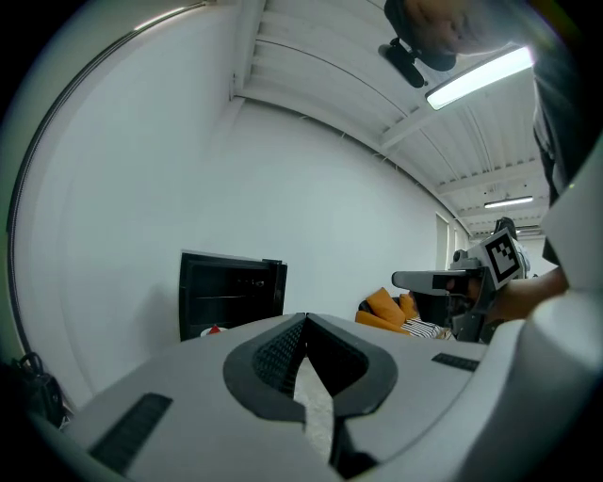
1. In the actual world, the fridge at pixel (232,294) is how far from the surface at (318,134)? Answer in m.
About 1.83 metres, straight-line.
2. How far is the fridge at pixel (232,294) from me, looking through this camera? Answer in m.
The fridge at pixel (232,294) sits about 0.59 metres away.
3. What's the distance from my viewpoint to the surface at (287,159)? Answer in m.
Close to 1.33 metres.
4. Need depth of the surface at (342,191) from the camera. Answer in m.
Its depth is about 1.50 metres.
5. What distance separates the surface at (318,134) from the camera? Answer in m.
It's about 1.47 metres away.
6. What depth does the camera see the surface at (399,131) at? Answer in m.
Close to 1.27 metres.
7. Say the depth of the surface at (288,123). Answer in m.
About 1.37 metres.
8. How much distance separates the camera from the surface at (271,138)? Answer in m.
Around 1.29 metres.
